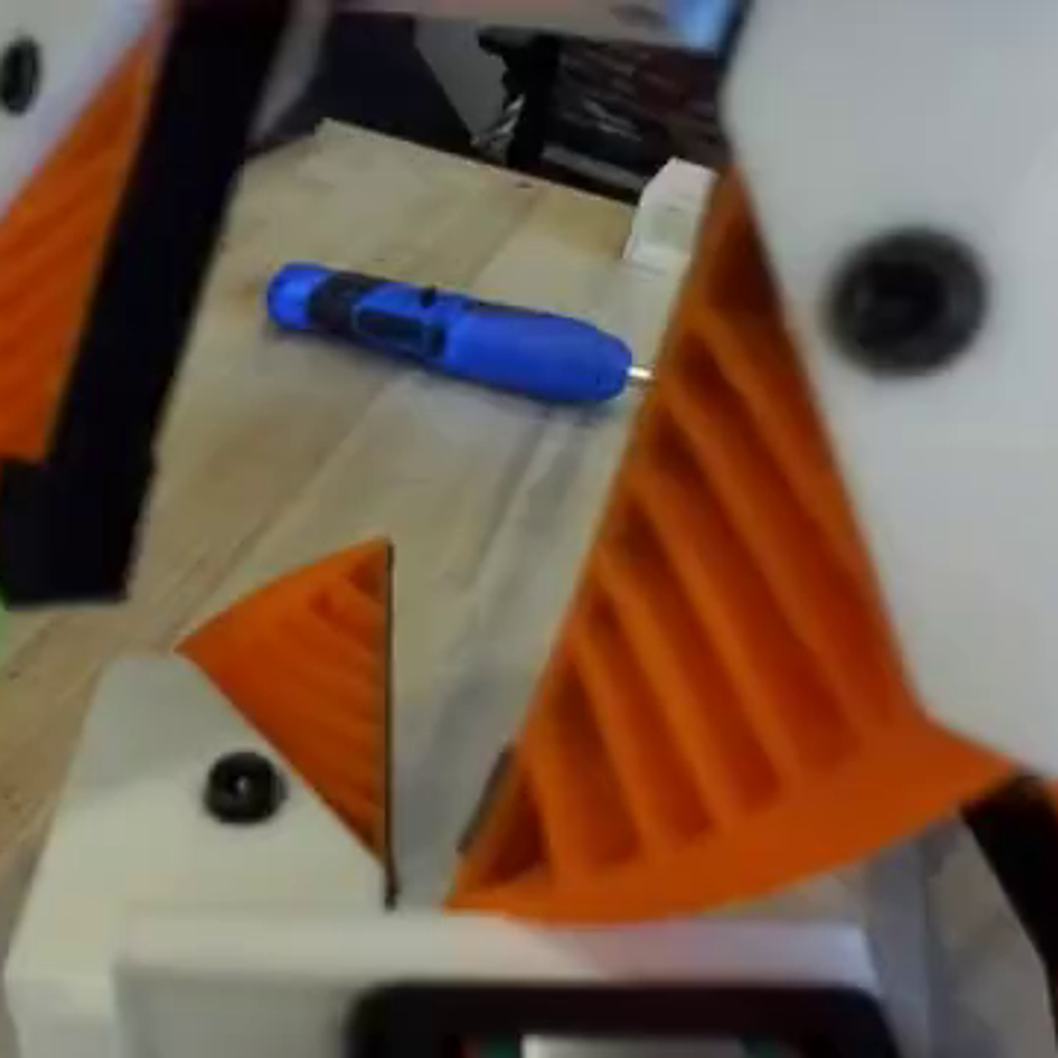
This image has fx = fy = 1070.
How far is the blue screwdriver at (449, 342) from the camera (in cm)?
58.0
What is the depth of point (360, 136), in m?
0.968
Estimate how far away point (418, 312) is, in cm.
60.1
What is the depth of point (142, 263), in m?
0.166
